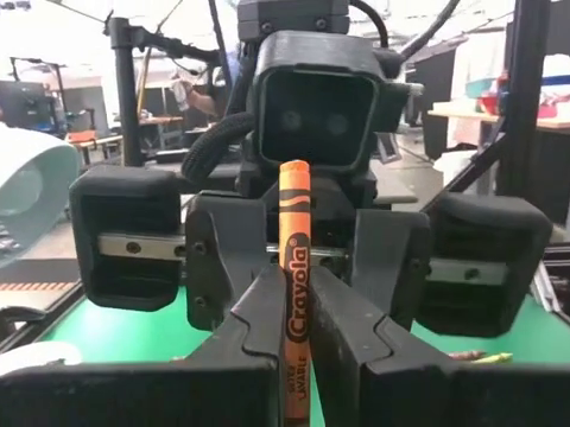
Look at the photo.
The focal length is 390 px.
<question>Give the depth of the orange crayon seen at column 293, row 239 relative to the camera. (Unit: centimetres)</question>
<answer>I'd estimate 10 cm.</answer>
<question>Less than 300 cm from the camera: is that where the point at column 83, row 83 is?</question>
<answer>no</answer>
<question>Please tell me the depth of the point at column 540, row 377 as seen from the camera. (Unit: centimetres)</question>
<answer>It's about 4 cm away.</answer>
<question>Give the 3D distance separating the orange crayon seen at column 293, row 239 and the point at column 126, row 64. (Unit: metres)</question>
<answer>My estimate is 1.06 m.</answer>
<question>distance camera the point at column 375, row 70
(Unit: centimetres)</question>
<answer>Roughly 14 cm.</answer>
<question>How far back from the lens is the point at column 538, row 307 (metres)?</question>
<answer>The point at column 538, row 307 sits about 0.56 m away.</answer>
